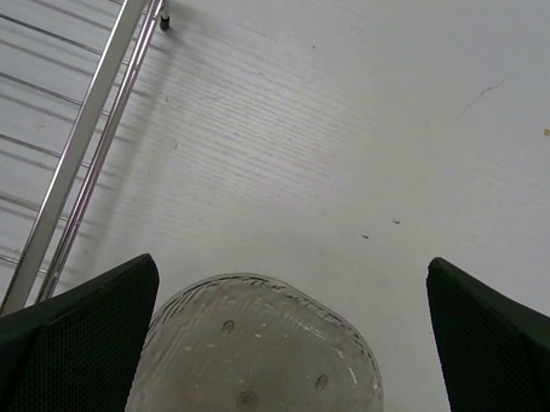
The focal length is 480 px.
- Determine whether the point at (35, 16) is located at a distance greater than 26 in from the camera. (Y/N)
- N
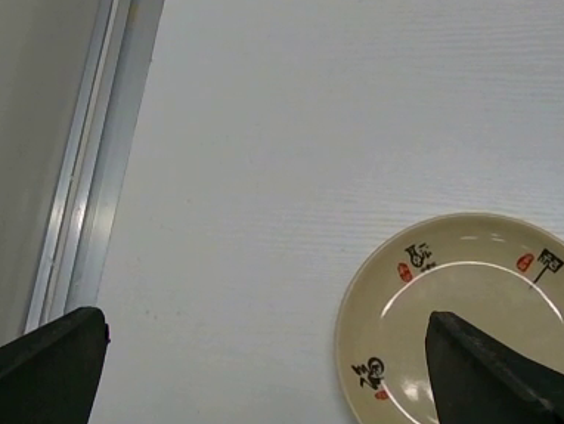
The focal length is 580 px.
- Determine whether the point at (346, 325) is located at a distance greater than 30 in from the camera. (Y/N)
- N
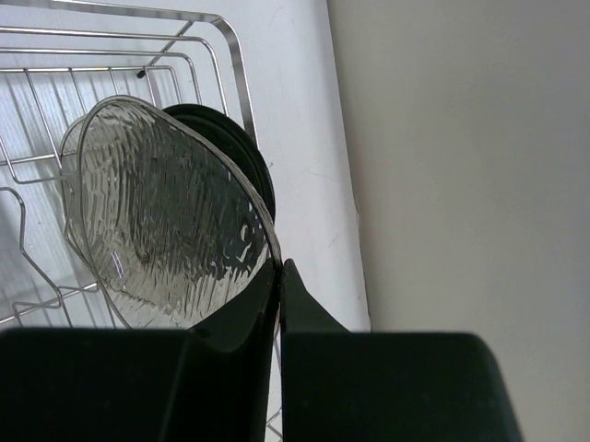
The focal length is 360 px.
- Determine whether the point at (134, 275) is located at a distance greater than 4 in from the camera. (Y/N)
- Y
